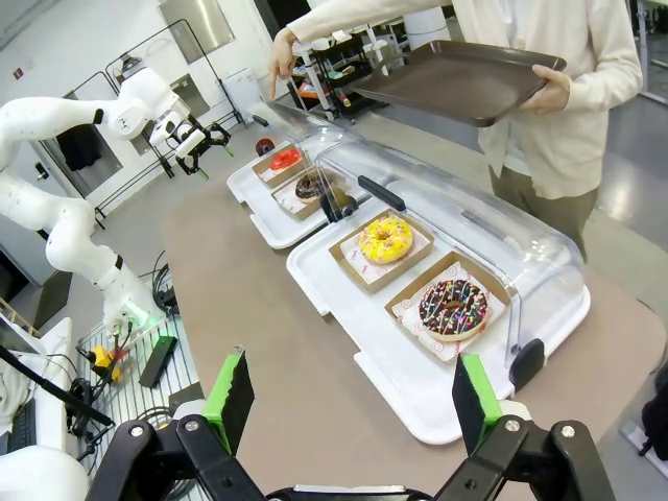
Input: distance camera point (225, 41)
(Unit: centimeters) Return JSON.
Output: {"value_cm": 352.6}
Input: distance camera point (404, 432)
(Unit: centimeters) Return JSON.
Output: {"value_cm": 43.4}
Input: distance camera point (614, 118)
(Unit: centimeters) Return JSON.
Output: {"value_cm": 198.4}
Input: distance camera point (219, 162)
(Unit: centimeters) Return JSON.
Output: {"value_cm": 340.9}
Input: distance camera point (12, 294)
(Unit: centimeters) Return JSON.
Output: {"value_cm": 337.4}
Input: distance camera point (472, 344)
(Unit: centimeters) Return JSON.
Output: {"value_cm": 46.6}
